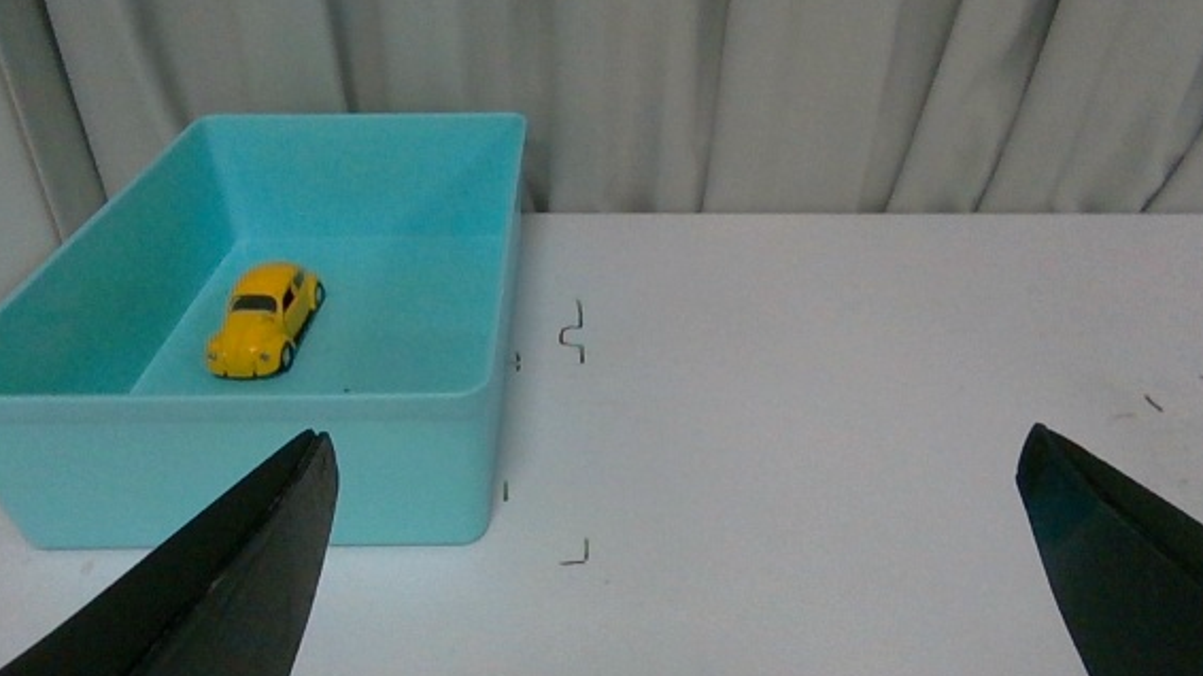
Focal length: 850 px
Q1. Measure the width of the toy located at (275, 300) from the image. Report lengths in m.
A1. 0.046 meters.

